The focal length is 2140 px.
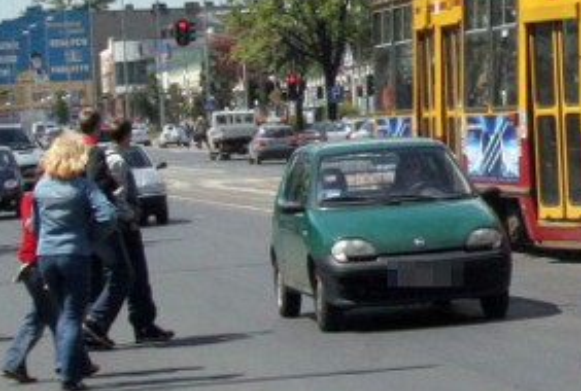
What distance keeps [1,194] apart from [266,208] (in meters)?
7.26

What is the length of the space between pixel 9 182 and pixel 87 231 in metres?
34.1

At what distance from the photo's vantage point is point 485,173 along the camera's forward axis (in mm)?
26556

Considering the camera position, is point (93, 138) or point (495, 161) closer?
point (93, 138)

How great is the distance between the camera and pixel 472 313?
19.0m

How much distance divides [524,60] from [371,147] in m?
6.86

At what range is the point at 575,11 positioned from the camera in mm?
23988

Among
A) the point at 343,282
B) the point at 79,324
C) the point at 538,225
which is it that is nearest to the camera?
the point at 79,324

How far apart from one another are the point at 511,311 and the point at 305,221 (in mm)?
2092

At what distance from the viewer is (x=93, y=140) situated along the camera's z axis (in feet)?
55.6

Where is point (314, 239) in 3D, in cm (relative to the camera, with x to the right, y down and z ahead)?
(20, 37, 1797)

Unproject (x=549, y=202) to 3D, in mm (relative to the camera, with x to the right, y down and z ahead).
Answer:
(3003, 83, 24711)

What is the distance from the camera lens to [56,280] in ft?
48.1

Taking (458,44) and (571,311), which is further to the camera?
(458,44)

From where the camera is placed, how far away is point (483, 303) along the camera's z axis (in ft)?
60.1

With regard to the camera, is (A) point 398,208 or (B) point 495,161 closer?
(A) point 398,208

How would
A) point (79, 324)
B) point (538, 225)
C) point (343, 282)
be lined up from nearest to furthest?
point (79, 324) < point (343, 282) < point (538, 225)

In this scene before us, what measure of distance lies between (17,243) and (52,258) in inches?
967

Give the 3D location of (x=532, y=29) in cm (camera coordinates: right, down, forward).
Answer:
(285, -195, 2510)

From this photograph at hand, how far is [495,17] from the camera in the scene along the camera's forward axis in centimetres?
2630

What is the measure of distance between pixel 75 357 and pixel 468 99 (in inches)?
528

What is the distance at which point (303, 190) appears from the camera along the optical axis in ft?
62.4

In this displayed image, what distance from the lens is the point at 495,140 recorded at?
2618 cm
